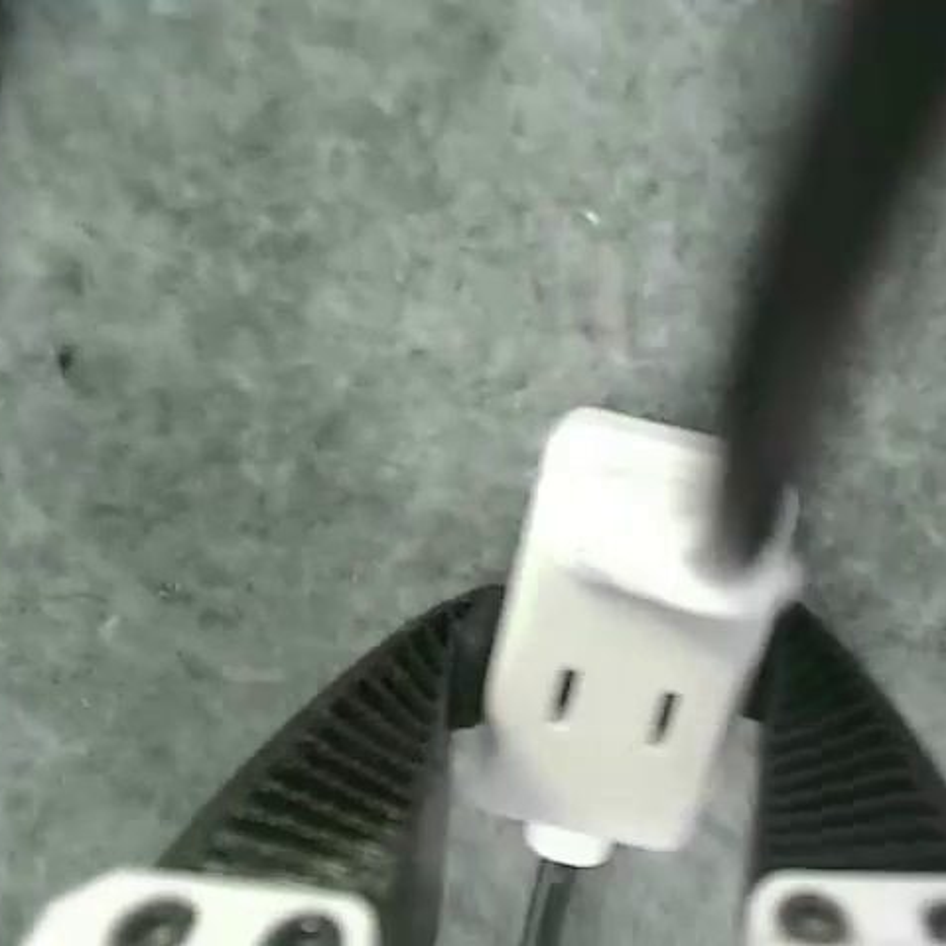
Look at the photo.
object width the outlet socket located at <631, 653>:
32 millimetres
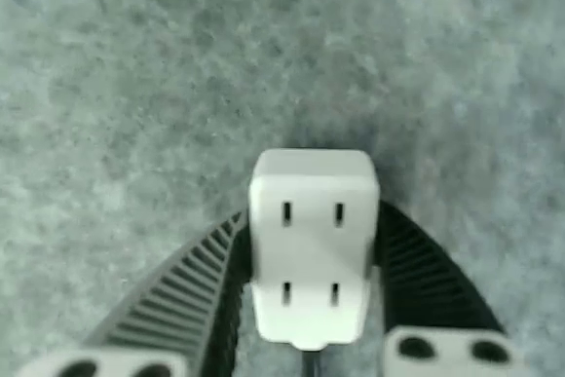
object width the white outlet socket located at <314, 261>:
27 millimetres
